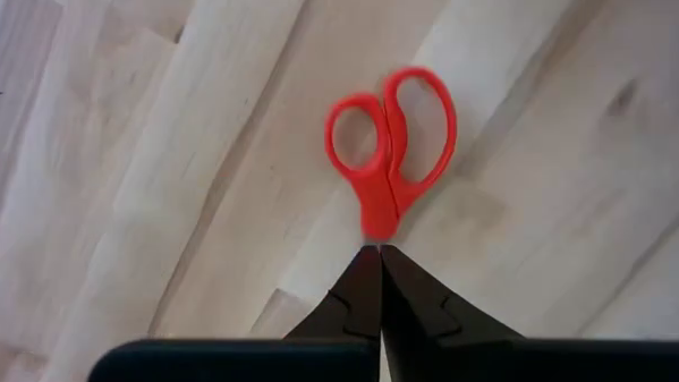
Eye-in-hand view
The surface at (668, 9) has a depth from the camera of 15 centimeters.
The distance from the camera to the surface at (591, 159) is 17 centimeters.
Between the surface at (584, 287) and the surface at (183, 31), the lens is nearest to the surface at (183, 31).
Seen from the camera, the surface at (212, 162) lies at a depth of 17 centimeters.
Along the camera's viewing axis, the surface at (104, 107) is 16 centimeters out.
